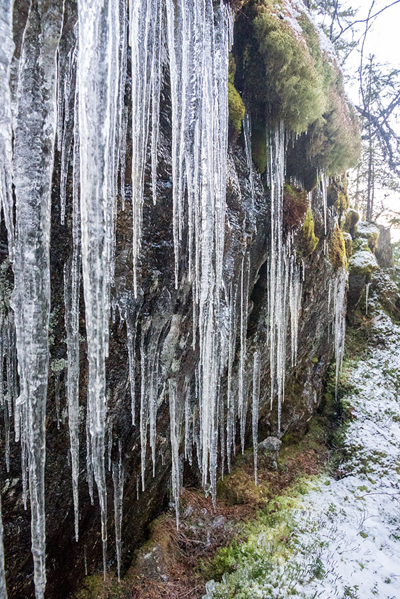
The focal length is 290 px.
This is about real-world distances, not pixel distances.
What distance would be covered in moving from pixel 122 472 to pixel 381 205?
11655 millimetres

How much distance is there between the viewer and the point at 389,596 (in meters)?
3.62

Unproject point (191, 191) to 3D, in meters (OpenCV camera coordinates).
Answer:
(-0.08, -0.98, 2.68)

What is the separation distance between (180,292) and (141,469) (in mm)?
2128

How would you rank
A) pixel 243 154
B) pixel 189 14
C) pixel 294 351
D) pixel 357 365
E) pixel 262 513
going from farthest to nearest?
pixel 357 365, pixel 294 351, pixel 262 513, pixel 243 154, pixel 189 14

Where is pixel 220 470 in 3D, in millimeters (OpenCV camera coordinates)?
(369, 3113, 5340)

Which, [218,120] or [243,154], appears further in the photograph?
[243,154]

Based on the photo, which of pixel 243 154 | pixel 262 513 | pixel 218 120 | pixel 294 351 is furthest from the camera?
pixel 294 351

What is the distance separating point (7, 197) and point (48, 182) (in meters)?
0.22

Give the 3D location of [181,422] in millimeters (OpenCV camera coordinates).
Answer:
(-240, 1552, 3717)

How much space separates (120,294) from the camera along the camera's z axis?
2.49 meters

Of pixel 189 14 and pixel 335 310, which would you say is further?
pixel 335 310

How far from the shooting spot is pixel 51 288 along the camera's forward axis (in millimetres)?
2188

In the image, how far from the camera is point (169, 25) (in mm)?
2146

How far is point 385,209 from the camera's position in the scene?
10.2m

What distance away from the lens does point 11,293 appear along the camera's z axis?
2.02 m

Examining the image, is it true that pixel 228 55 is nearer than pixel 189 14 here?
No

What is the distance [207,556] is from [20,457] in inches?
129

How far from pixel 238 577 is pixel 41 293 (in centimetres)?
434

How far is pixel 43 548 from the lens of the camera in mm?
1601

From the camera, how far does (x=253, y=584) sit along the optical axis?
364cm

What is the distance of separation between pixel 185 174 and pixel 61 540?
12.1 ft

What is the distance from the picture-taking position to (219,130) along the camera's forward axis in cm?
300
